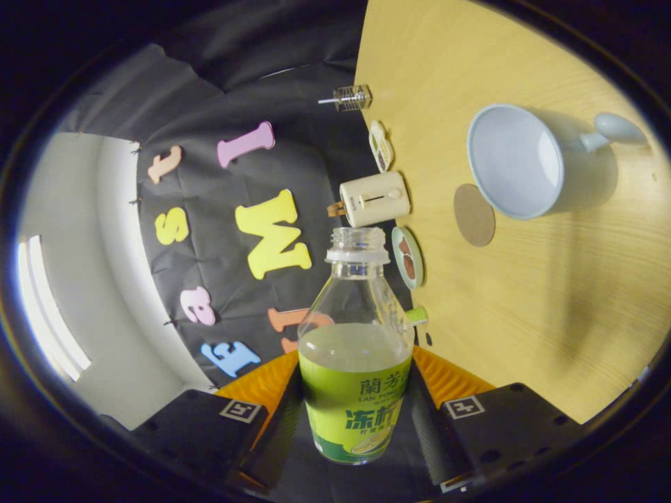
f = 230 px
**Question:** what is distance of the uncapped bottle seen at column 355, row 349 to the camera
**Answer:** 8.2 cm

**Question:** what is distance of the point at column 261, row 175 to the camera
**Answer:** 82.7 cm

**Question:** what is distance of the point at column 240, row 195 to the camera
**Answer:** 85.8 cm

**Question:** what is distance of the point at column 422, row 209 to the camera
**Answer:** 48.0 cm

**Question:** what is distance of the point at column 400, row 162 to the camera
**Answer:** 50.5 cm

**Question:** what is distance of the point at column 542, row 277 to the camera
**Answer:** 17.3 cm

